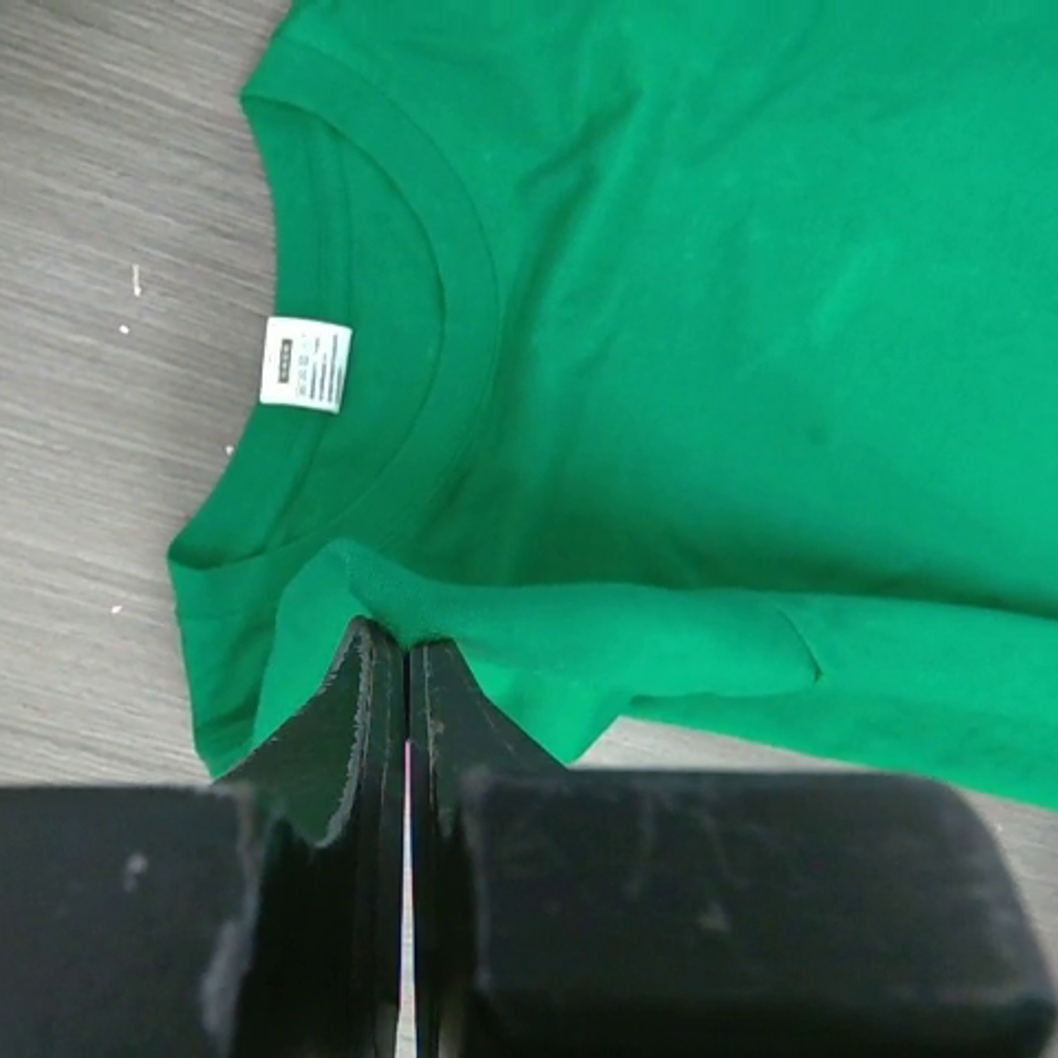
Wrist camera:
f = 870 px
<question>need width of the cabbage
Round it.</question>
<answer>can't see any cabbage</answer>
